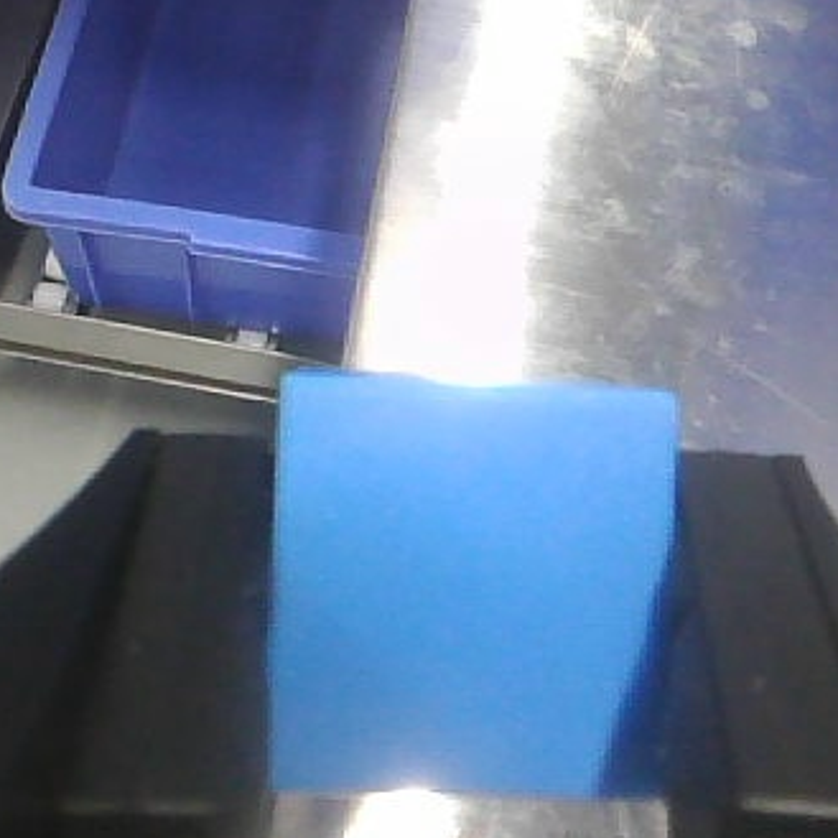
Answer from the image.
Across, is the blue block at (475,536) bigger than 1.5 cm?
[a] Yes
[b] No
[a] Yes
